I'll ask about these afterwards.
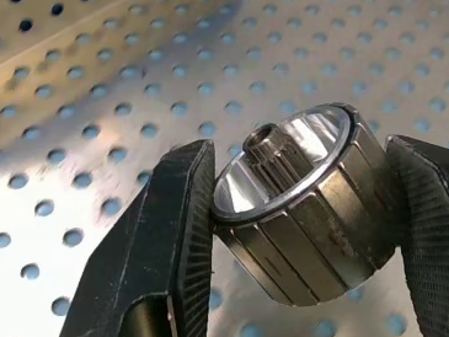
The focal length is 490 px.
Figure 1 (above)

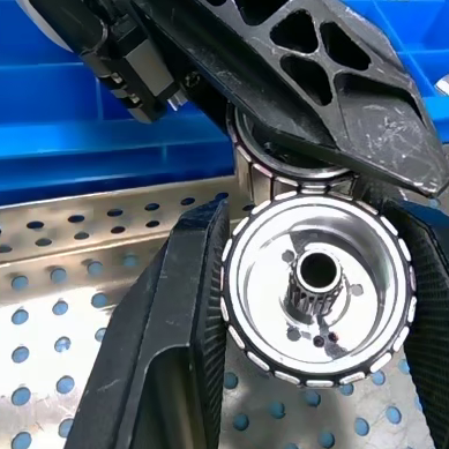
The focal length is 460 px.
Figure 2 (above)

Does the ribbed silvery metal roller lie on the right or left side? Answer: right
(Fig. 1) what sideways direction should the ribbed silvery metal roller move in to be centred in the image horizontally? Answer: left
